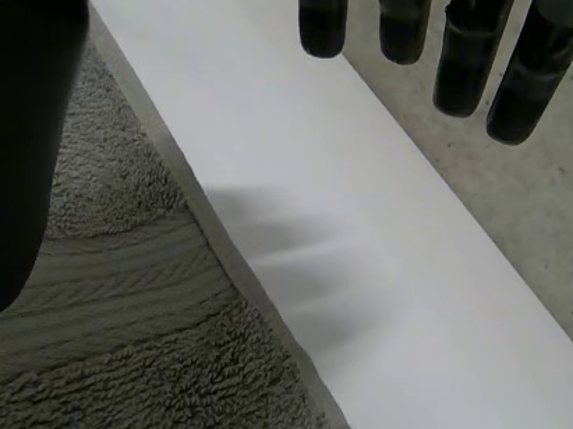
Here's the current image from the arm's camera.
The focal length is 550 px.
Which is further into the scene, point column 487, row 188 or point column 453, row 247? Reply in plain English.
Point column 487, row 188 is the more distant one.

Which is further into the scene, point column 273, row 74 or point column 462, row 137? Reply in plain English.
Point column 462, row 137 is the more distant one.

quick q: point column 513, row 180 under 23 centimeters from the cam?
No.

At what distance from the camera does point column 226, row 18 appear? Reply in plain English.
Approximately 43.6 centimeters.

